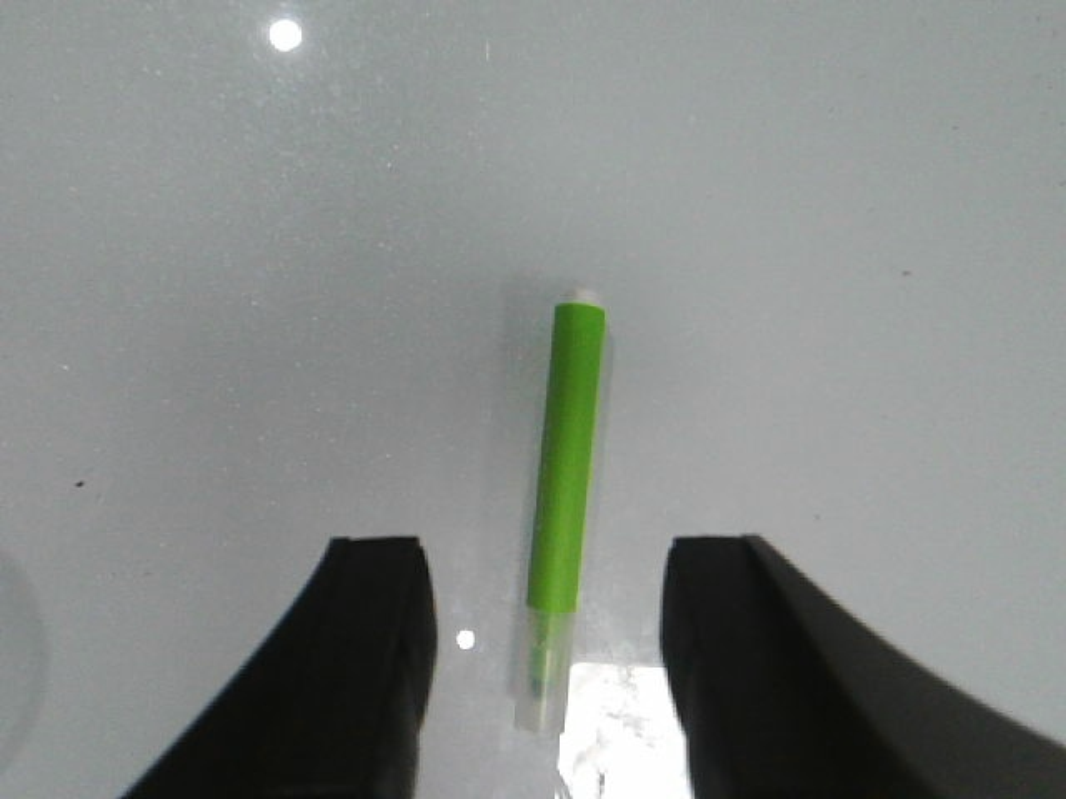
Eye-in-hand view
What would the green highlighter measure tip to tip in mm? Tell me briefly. Estimated 139 mm.
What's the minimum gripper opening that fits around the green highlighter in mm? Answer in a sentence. I'd say 14 mm.
